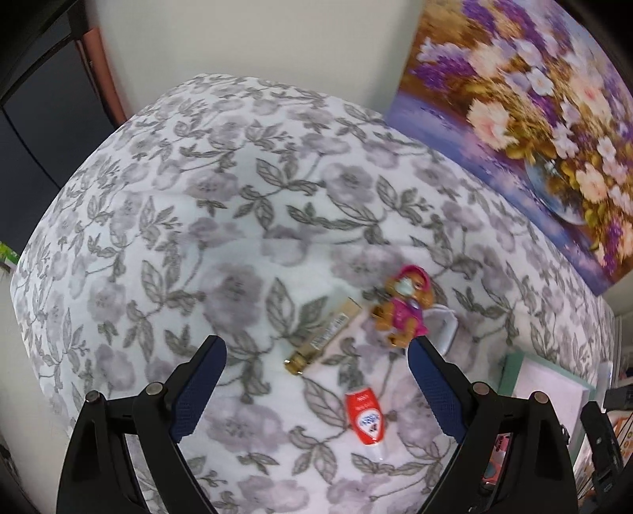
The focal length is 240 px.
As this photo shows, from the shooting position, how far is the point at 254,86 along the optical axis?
374 millimetres

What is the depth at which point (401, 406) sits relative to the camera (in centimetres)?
19.3

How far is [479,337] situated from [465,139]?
0.940 feet

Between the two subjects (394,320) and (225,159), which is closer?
(394,320)

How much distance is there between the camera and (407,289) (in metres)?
0.20

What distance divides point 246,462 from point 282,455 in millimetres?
35

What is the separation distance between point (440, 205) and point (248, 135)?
288 millimetres

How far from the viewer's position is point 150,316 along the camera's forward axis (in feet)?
0.68

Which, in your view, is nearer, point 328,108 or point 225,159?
point 225,159

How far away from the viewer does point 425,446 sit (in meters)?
0.18

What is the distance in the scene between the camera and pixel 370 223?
261 mm

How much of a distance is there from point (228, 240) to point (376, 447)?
241 millimetres

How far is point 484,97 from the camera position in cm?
21.1

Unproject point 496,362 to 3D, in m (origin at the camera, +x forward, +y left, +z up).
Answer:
(0.208, -0.208, -0.104)

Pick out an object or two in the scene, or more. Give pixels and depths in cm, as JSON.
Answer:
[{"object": "gold bar", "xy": [323, 336], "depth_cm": 19.5}]

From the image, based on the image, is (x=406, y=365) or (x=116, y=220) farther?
(x=116, y=220)

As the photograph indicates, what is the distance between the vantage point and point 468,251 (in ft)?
0.84

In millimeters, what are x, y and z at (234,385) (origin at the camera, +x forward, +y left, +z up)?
(192, 73, -102)
